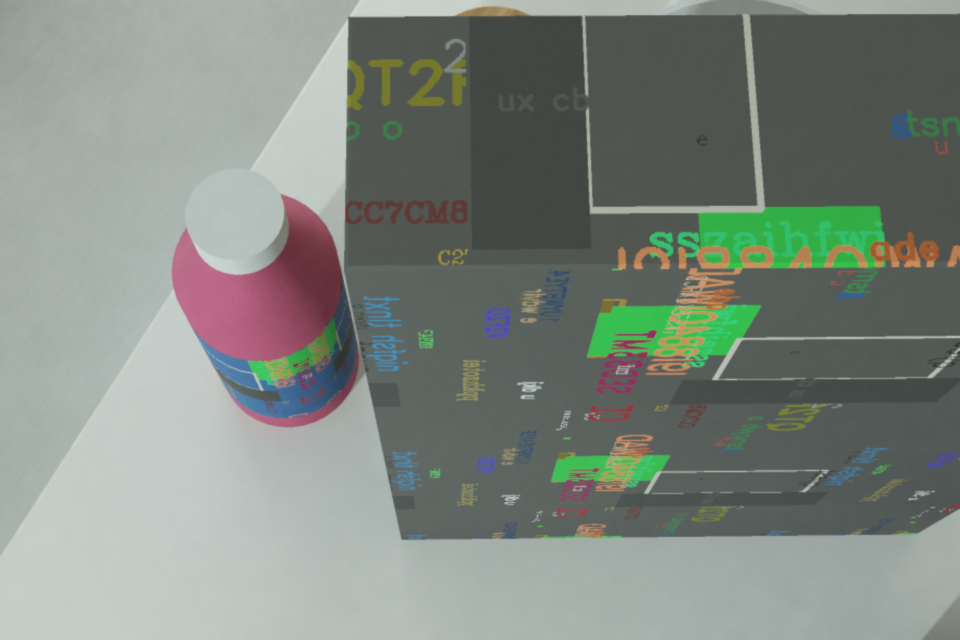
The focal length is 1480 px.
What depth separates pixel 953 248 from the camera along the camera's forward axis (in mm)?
288

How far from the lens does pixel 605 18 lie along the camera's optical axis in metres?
0.303

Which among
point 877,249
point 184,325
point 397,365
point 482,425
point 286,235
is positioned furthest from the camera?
point 184,325

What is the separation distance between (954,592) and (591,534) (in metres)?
0.143

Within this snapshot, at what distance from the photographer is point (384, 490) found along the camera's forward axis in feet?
1.913

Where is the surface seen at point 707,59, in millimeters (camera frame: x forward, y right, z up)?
(300, 46, 53)

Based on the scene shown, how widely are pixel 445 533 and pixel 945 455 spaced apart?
7.77 inches

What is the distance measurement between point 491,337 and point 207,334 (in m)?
0.185

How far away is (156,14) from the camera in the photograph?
161.5 cm

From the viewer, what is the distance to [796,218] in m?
0.290

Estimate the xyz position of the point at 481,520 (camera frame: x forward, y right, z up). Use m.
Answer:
(0.539, 0.001, -0.073)

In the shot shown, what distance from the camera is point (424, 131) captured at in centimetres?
29.4

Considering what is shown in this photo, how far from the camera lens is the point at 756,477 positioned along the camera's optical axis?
18.64 inches

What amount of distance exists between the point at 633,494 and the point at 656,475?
0.099 ft

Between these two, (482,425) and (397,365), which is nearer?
(397,365)

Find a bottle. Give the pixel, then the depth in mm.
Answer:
(266, 299), 472 mm

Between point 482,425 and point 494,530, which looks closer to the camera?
point 482,425

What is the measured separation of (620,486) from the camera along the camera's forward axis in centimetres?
48.4
